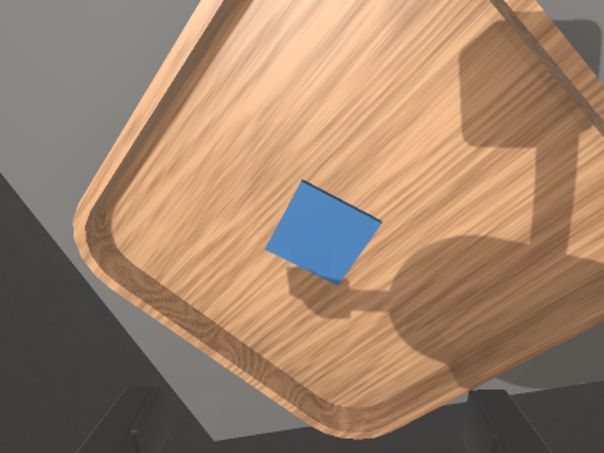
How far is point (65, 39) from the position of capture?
211 millimetres

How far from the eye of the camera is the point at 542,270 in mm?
229

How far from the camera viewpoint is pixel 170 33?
20.2 cm

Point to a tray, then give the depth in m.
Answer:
[401, 130], 0.204 m

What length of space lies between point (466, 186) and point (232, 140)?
0.414 feet

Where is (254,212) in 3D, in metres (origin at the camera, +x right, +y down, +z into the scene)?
(-0.028, -0.007, 0.238)

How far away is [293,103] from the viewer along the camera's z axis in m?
0.206

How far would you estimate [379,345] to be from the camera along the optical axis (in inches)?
10.71

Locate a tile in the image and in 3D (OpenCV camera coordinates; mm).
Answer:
(322, 232), at (12, 4, 234)

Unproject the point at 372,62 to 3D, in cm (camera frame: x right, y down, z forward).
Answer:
(3.3, -7.6, 19.2)

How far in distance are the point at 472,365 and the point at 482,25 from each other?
194 mm

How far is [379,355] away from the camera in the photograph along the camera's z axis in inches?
10.88

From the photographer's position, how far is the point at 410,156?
0.210 metres

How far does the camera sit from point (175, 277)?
10.63 inches
